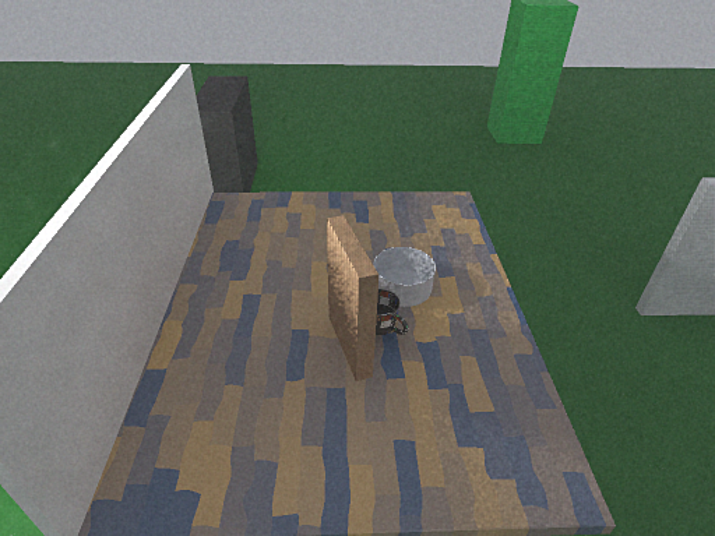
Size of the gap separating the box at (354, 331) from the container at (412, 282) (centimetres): 9 cm
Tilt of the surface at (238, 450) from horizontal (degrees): 0°
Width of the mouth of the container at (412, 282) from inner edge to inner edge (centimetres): 13 cm
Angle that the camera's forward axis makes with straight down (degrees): 52°
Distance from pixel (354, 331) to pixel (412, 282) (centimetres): 32 cm
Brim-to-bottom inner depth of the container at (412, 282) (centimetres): 6 cm
